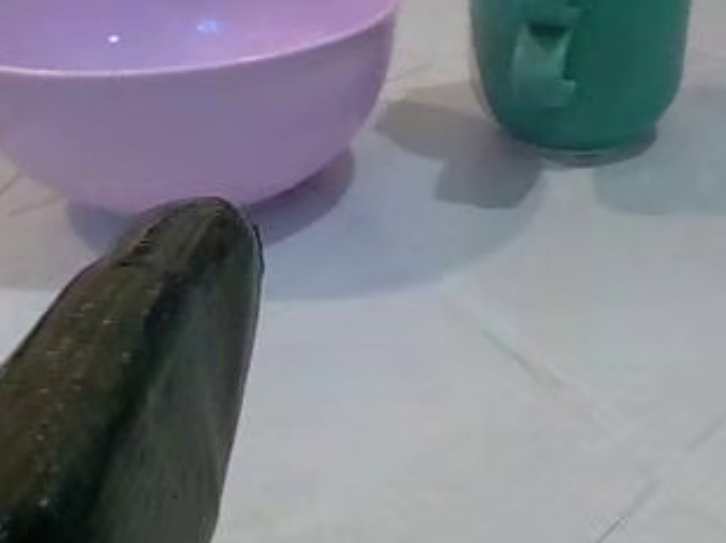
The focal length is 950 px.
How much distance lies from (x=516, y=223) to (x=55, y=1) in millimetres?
177

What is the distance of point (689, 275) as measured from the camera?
0.27 m

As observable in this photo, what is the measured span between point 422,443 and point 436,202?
0.11 m

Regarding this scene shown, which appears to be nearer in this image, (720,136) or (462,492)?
(462,492)

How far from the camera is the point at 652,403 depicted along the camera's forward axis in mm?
221

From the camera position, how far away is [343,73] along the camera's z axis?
0.26 meters

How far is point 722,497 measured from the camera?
7.72 inches

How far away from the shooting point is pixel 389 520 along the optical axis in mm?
195

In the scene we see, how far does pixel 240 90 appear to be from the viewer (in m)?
0.24

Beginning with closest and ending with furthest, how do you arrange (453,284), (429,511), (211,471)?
(211,471) < (429,511) < (453,284)

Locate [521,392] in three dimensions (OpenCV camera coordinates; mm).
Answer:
(38, 29, 227)

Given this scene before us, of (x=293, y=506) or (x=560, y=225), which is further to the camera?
(x=560, y=225)

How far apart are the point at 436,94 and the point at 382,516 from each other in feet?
0.74

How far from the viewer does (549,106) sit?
11.71 inches

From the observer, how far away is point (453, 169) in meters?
0.33

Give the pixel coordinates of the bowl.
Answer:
[160, 66]

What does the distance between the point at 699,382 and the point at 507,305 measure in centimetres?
5.5

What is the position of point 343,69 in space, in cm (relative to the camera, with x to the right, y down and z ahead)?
(-0.5, -5.5, 25.6)
